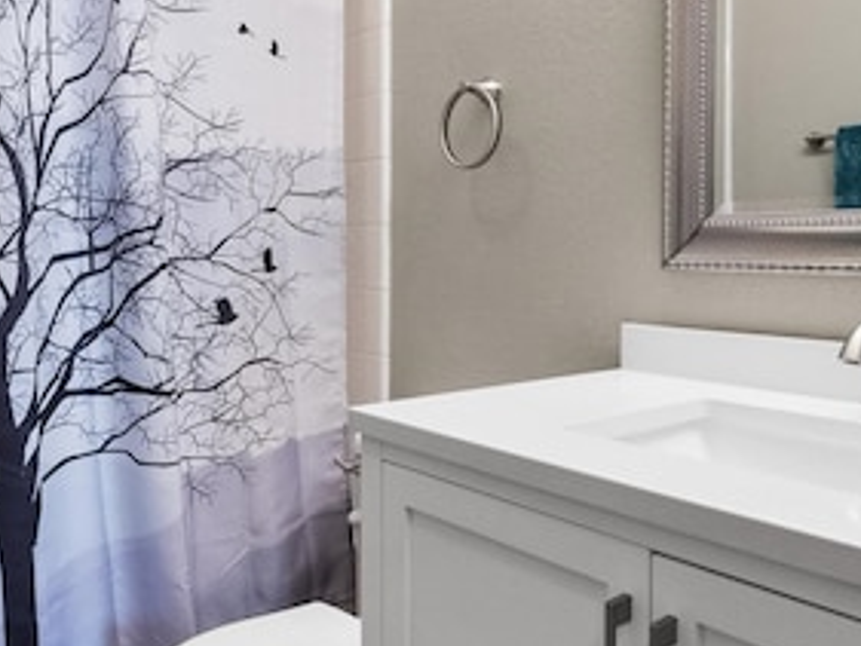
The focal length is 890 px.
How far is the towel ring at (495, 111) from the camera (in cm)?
168.2
